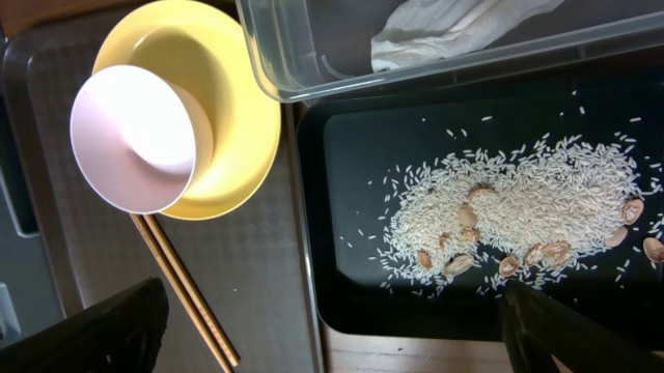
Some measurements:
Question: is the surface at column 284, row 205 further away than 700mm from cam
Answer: No.

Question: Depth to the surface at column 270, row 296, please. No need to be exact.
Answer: Approximately 330mm.

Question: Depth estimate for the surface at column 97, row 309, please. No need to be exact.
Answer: Approximately 75mm.

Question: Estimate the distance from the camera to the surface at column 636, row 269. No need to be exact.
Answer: Approximately 253mm.

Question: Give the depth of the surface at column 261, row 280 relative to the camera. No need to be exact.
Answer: Approximately 328mm.

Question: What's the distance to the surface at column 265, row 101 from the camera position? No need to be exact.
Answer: Approximately 284mm.

